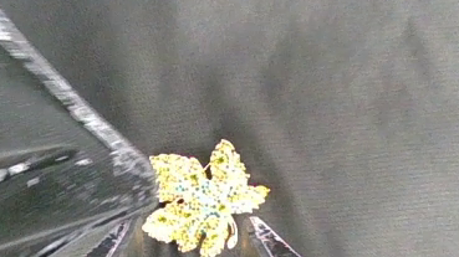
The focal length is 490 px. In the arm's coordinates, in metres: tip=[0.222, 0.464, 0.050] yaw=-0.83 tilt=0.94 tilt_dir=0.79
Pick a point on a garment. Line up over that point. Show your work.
Garment: at (376, 30)
Spot straight below the gripper: (200, 216)
Gap right in the picture: about 0.068 m
Gap up in the picture: about 0.071 m
Picture right, in the arm's axes = (cos(yaw), sin(yaw)) = (cos(-0.83), sin(-0.83)) = (0.675, -0.738)
Picture up, in the arm's axes = (-sin(yaw), cos(yaw)) = (0.738, 0.675)
Move = gap right * picture right + gap up * picture up = 0.068 * (0.675, -0.738) + 0.071 * (0.738, 0.675) = (0.098, -0.002) m
Target = tip + move = (0.222, 0.464) + (0.098, -0.002) = (0.320, 0.462) m
Distance to move = sqrt(0.098^2 + (-0.002)^2) = 0.098 m
Lined up before the move (within 0.02 m)? 0.098 >= 0.02, so no
